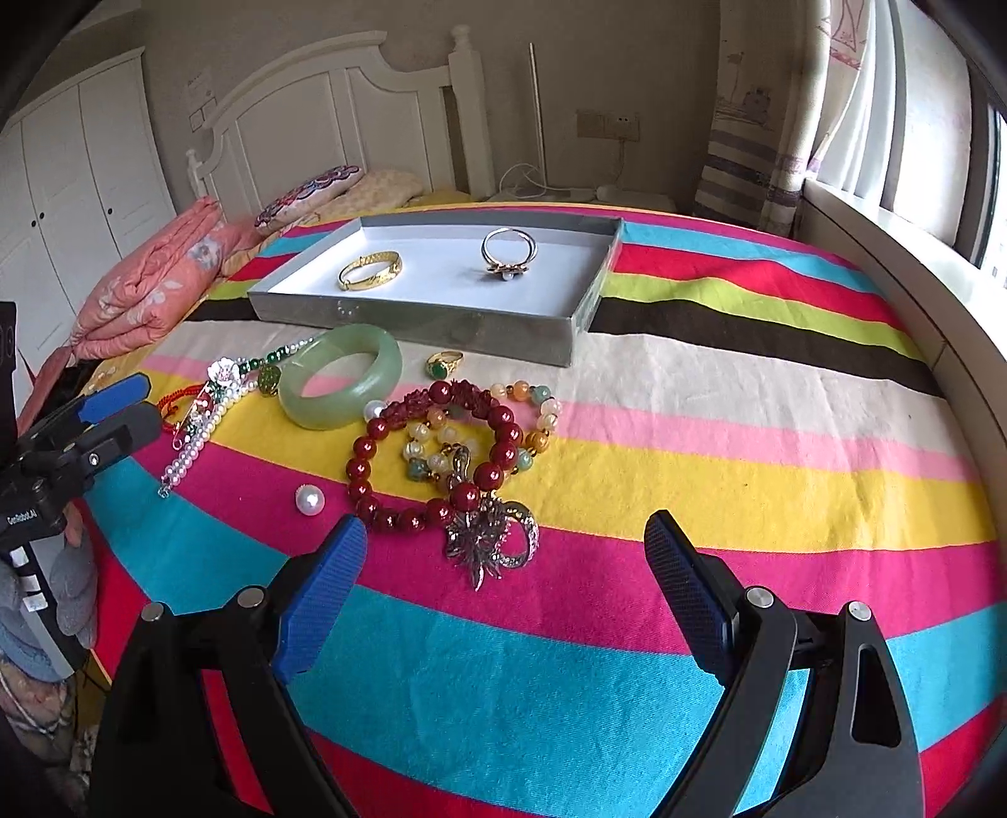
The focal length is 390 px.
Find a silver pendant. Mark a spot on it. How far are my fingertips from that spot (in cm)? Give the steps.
Where the fingertips would meet: at (509, 522), depth ≈ 12.9 cm
Silver pendant: at (477, 535), depth ≈ 13.9 cm
Forward = object depth - fingertip depth = 13.9 - 12.9 = 1.0 cm
Right of the fingertips ≈ -1.2 cm
Down from the fingertips ≈ 0.8 cm
Distance = √(forward² + right² + down²) = √(1.0² + (-1.2)² + 0.8²) = 1.8 cm
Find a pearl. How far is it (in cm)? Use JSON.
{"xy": [309, 498], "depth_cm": 15.5}
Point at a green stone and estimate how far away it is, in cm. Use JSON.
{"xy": [270, 373], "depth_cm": 22.7}
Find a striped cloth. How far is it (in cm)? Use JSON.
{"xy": [746, 387], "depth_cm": 18.8}
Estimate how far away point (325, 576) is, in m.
0.082
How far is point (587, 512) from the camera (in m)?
0.151
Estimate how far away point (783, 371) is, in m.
0.194
